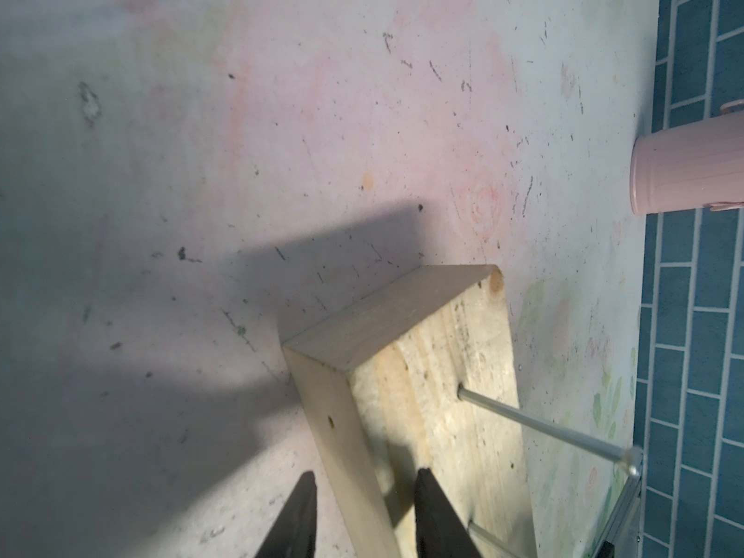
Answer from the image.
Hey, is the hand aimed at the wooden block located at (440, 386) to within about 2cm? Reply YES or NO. NO
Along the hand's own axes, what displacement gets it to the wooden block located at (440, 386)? right 2.3cm / up 2.1cm / forward 1.3cm
